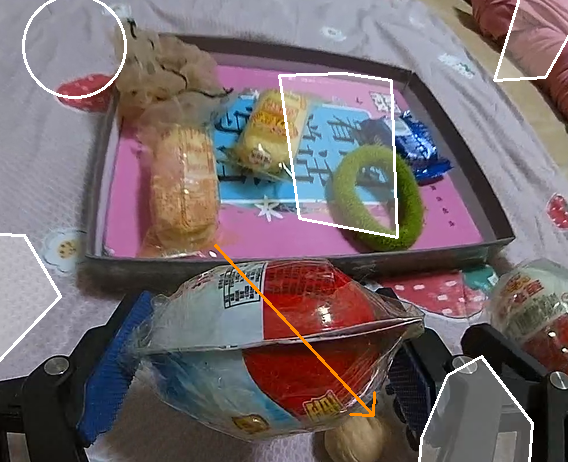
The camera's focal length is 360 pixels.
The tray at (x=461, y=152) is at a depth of 31 centimetres.
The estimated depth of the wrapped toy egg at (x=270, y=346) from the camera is 7 centimetres.
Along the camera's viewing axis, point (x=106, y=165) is 20 centimetres out.
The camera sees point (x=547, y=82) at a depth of 63 centimetres.
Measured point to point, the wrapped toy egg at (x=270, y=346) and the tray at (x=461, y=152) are 31 centimetres apart.
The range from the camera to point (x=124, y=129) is 24 centimetres.
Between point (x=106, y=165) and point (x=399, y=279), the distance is 21 centimetres.
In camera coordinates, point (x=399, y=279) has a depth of 24 centimetres.
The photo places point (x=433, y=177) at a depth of 29 centimetres.
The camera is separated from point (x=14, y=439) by 11 centimetres.
